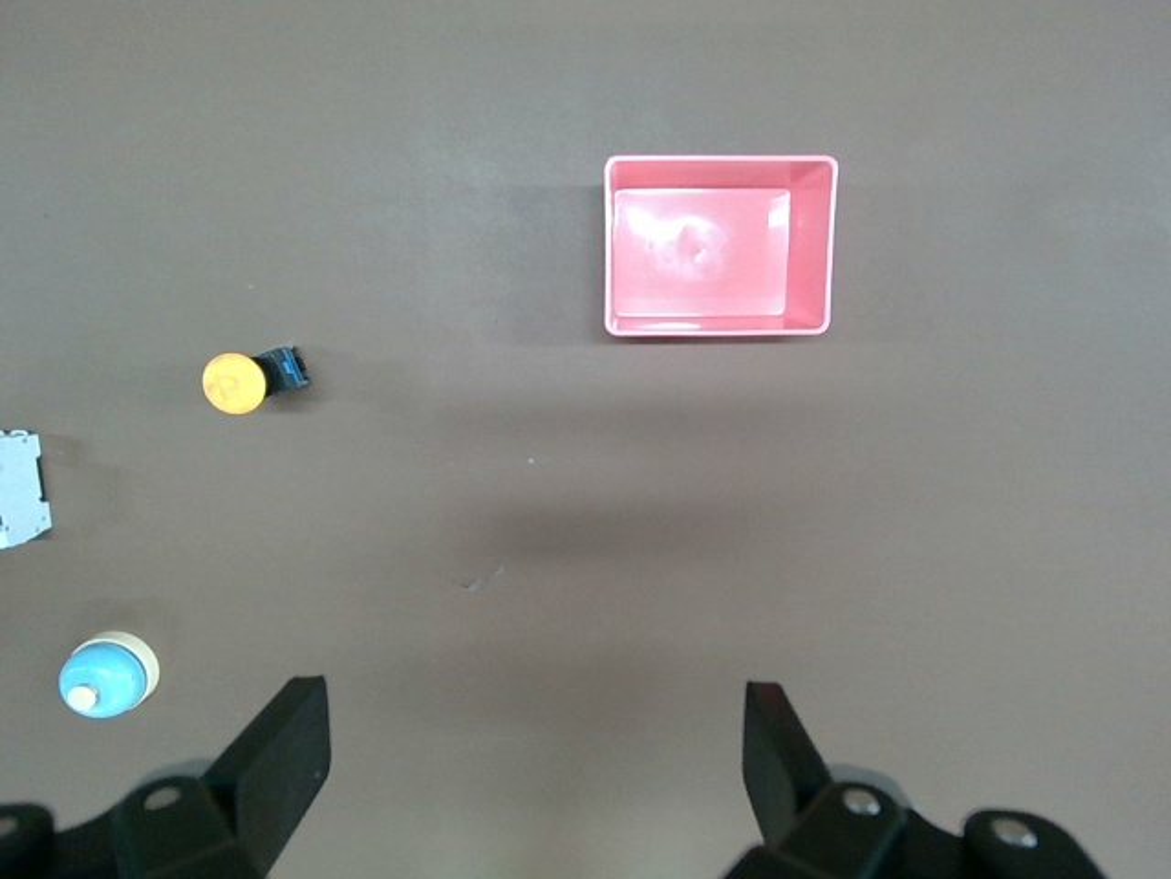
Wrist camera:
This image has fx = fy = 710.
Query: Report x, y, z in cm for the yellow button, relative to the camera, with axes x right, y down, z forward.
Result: -22.4, -3.7, 44.3
